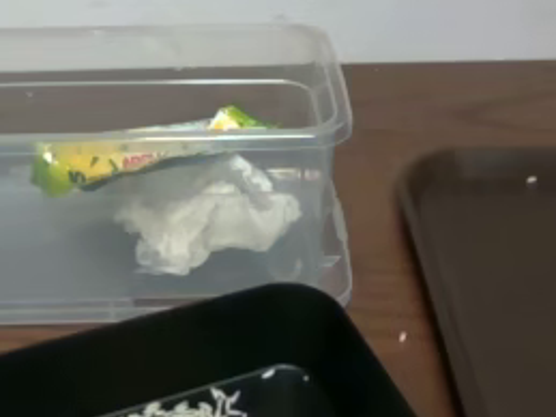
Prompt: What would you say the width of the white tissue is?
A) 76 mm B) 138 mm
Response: A

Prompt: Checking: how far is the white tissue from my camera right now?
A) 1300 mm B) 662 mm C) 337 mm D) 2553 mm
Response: C

